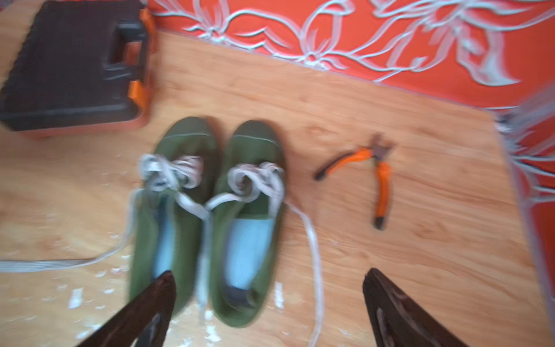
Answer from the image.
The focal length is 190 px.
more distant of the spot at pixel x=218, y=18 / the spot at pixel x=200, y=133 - The spot at pixel x=218, y=18.
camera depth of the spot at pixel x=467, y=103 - 45.2 cm.
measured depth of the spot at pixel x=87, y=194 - 29.5 cm.
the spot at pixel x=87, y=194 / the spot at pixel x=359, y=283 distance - 42.0 cm.
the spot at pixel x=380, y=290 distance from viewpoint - 8.7 cm.
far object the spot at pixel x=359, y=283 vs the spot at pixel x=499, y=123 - The spot at pixel x=499, y=123.
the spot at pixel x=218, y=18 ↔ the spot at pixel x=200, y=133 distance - 28.2 cm.
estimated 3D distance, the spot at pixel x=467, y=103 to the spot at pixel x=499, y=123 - 7.0 cm.
